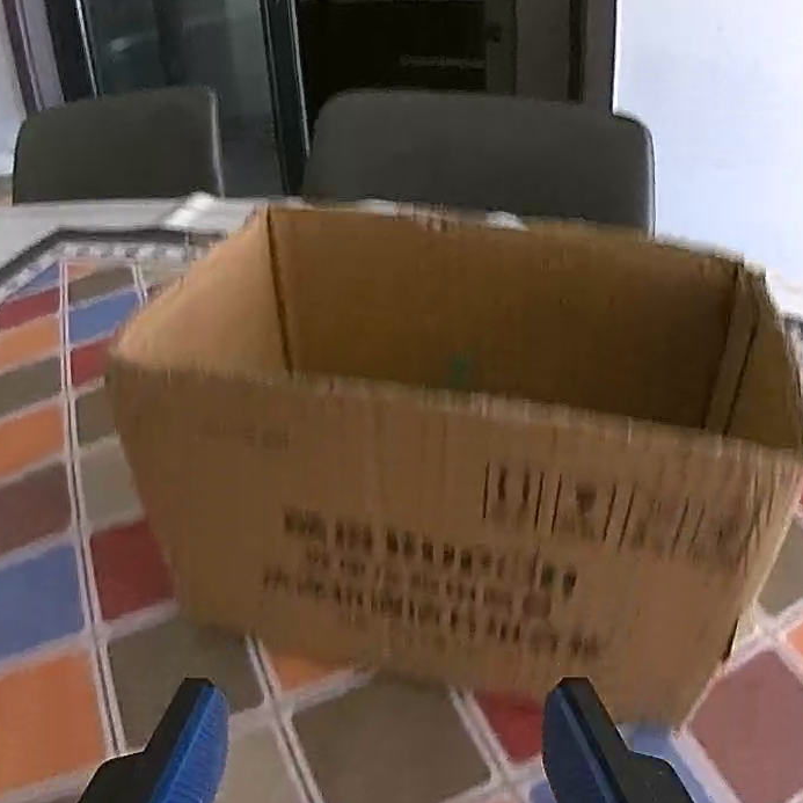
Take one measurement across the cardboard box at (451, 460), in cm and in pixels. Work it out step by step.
True span ≈ 20.2 cm
Edges: (413, 675), (495, 221)
Apparent span = √((495 - 413)² + (675 - 221)²) = 461 px
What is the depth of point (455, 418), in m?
0.197
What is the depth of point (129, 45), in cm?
154.8
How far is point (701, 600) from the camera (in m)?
0.213
